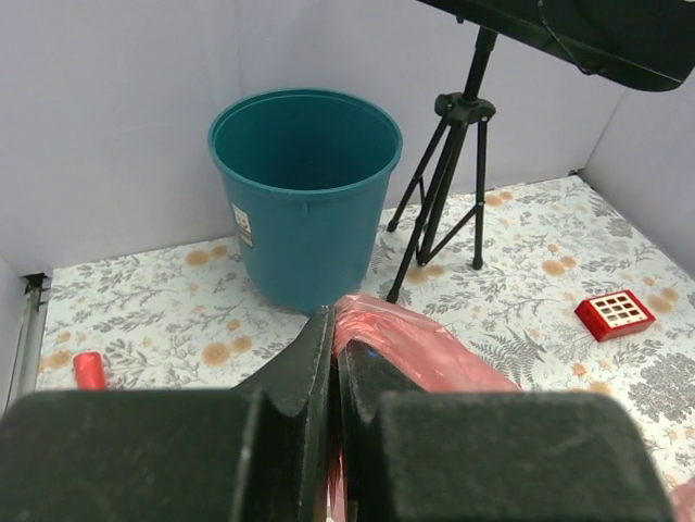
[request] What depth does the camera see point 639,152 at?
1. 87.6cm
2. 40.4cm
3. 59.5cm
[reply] 1
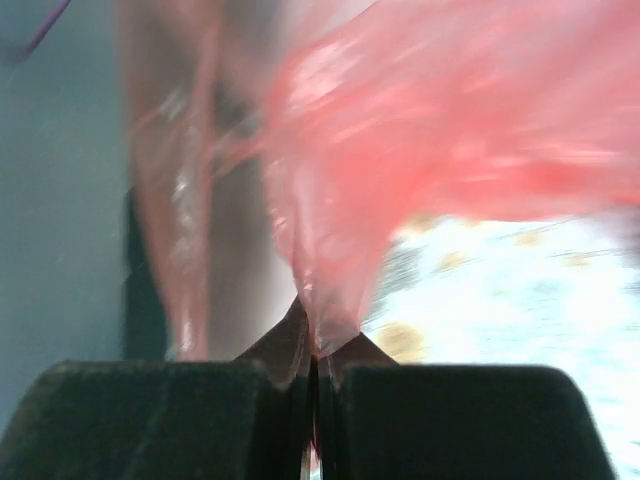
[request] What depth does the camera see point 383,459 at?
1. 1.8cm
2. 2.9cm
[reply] 2
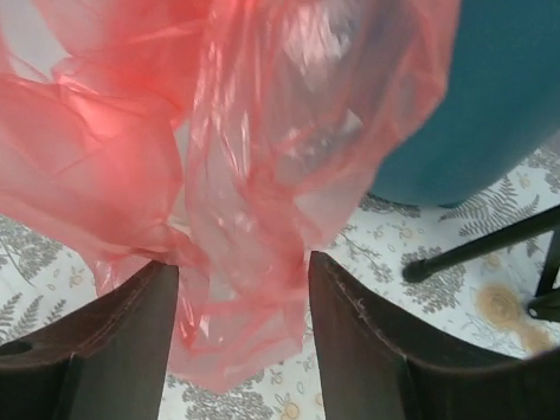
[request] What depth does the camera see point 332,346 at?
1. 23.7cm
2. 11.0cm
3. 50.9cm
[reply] 2
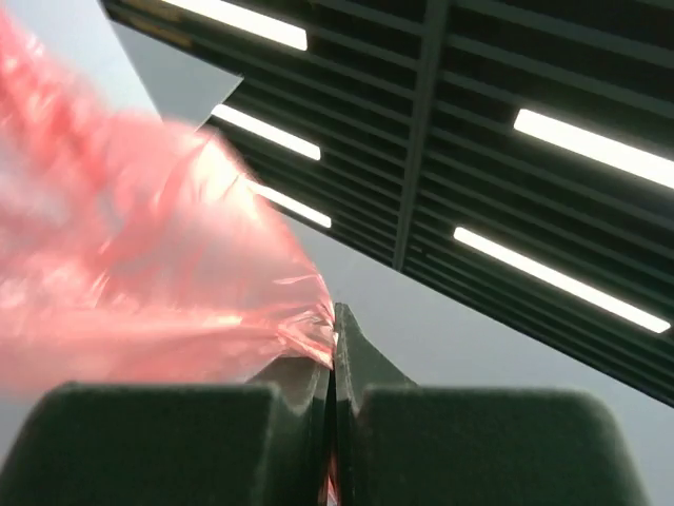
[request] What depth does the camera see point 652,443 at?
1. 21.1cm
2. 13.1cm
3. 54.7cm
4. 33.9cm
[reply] 3
